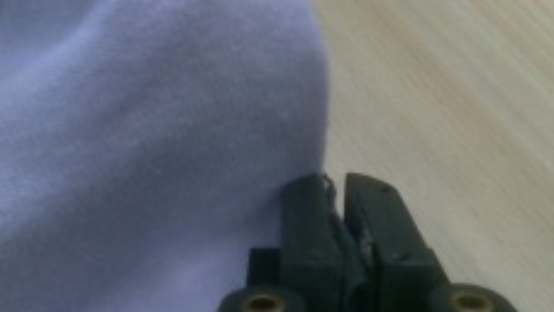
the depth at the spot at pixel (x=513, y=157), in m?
0.122 m
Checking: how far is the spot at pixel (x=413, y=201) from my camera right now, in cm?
11.8 cm
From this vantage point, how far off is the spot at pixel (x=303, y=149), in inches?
4.3 in
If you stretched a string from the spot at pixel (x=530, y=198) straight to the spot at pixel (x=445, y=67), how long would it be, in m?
0.039 m
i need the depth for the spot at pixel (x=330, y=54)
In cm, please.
13.7 cm
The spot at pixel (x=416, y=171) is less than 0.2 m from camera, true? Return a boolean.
True
